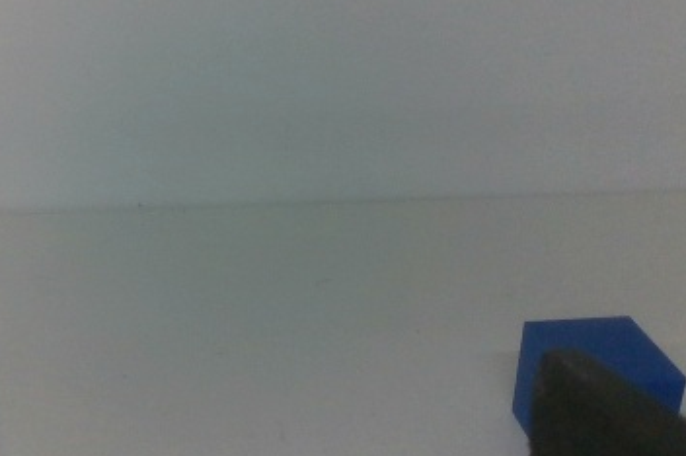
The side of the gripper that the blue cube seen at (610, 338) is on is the right.
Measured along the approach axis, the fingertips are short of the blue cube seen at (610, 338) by 24.1 cm.
